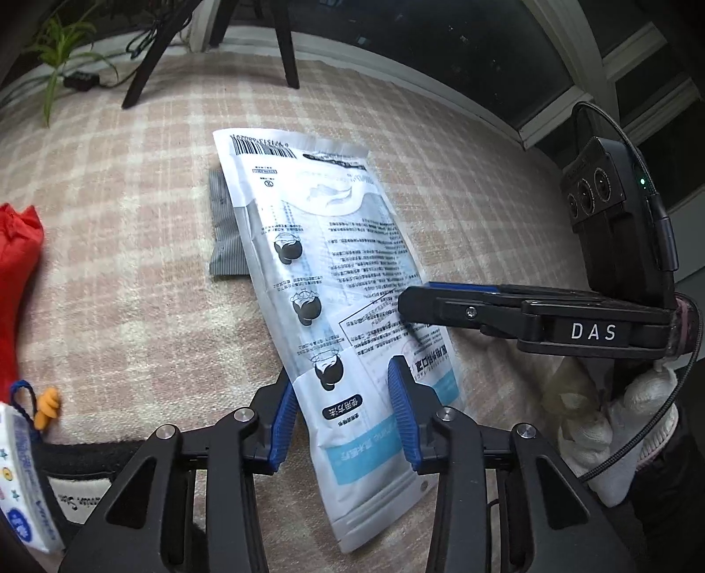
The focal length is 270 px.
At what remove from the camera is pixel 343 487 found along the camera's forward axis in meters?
0.091

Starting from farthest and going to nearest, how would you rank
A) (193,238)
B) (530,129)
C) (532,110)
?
(530,129) → (532,110) → (193,238)

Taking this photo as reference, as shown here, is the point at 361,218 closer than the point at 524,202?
Yes

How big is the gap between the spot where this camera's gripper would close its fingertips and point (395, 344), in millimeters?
26

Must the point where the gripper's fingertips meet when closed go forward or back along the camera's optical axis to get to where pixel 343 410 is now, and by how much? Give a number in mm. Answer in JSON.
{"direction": "back", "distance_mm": 27}

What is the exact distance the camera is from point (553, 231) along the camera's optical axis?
440mm

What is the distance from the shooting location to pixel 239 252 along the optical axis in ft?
0.426

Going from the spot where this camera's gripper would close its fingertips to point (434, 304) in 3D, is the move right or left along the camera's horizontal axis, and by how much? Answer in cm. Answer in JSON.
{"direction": "right", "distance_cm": 4.2}

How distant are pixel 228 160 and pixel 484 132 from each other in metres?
0.566

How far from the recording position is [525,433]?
0.061 metres

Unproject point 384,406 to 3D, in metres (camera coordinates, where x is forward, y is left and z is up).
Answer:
(0.115, -0.017, -0.051)

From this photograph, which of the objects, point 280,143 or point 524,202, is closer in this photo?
point 280,143

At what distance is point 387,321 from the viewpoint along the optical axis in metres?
0.134

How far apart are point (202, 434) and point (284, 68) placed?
0.954 feet

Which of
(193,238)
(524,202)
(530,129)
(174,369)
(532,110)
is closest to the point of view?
(174,369)

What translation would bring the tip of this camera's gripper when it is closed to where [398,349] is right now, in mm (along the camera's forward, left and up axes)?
(3, -26, 6)

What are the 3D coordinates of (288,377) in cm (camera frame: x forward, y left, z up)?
(10.0, 2.3, -3.3)

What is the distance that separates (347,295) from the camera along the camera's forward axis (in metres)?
0.125

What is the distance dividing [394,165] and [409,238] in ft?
0.274

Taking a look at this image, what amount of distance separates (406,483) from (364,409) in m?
0.056

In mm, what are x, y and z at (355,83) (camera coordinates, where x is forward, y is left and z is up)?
(278, -10, 273)

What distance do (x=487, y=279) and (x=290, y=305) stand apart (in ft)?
0.676

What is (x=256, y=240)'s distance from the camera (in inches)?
4.46

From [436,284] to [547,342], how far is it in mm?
100

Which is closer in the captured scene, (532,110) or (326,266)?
(326,266)

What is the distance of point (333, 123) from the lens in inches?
8.64

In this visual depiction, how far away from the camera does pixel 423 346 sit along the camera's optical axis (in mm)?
147
